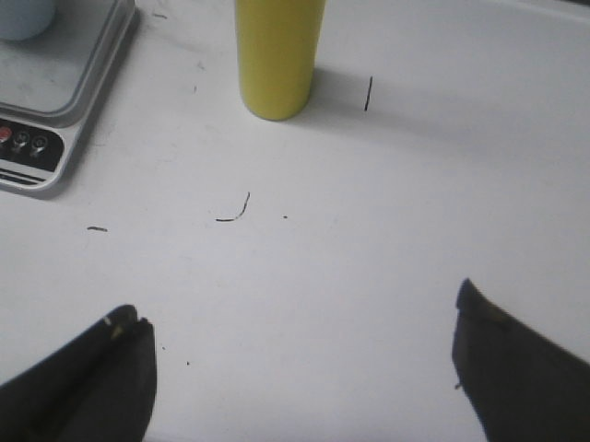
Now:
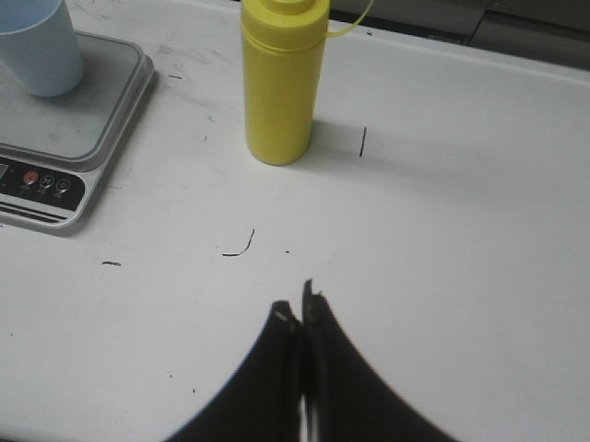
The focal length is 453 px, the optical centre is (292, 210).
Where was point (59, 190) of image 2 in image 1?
[35, 148]
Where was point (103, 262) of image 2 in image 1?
[88, 228]
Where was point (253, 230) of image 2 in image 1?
[248, 193]
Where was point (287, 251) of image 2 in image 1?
[284, 217]
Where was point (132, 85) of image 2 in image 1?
[111, 26]
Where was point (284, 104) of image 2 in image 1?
[283, 54]
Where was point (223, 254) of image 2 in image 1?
[216, 219]
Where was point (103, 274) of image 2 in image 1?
[88, 241]
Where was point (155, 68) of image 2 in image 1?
[137, 5]
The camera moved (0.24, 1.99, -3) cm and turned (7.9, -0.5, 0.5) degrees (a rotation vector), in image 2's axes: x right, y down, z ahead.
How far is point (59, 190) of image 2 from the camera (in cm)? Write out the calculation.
Same point in image 1: (35, 148)
Lens distortion: small
With the camera's turn undone = (35, 148) rotated by (-7.9, 0.5, -0.5) degrees = (42, 213)
Disparity in y = 213 − 190 = 23 px
Pixels from centre = 213 − 210 = 3 px
Depth = (focal length × move down − pixels from centre × move ahead) / disparity = (453 × 1.99 − 3 × (-3)) / 23 = (901.47 − (-9)) / 23 = 910.47 / 23 = 39.6 cm
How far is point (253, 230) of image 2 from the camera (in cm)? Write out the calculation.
Same point in image 1: (248, 193)
Lens distortion: small
With the camera's turn undone = (248, 193) rotated by (-7.9, 0.5, -0.5) degrees = (252, 256)
Disparity in y = 256 − 230 = 26 px
Pixels from centre = 256 − 210 = 46 px
Depth = (focal length × move down − pixels from centre × move ahead) / disparity = (453 × 1.99 − 46 × (-3)) / 26 = (901.47 − (-138)) / 26 = 1039.47 / 26 = 40.0 cm
